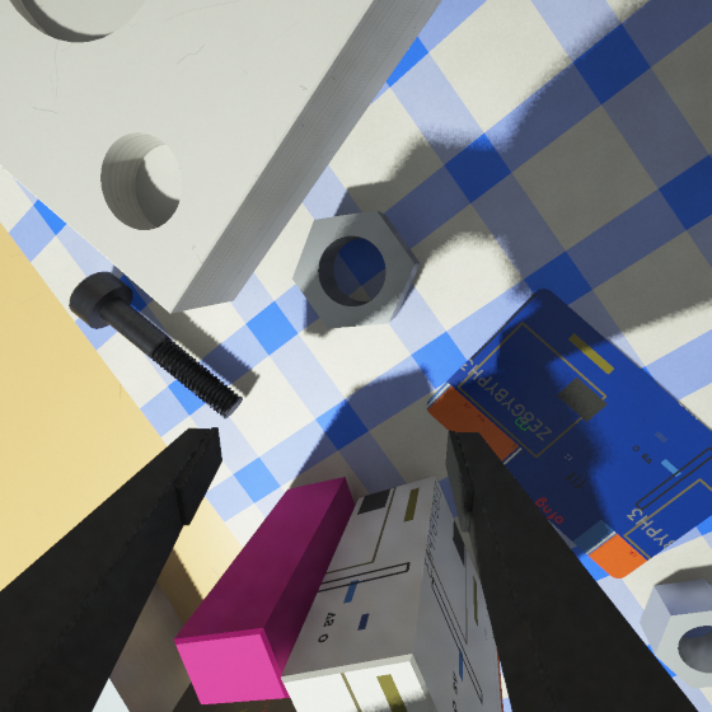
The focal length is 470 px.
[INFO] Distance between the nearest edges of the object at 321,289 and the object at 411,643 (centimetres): 5.6
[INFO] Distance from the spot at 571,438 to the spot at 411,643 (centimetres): 8.6
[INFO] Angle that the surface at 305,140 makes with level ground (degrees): 90
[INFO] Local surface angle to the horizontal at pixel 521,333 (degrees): 0
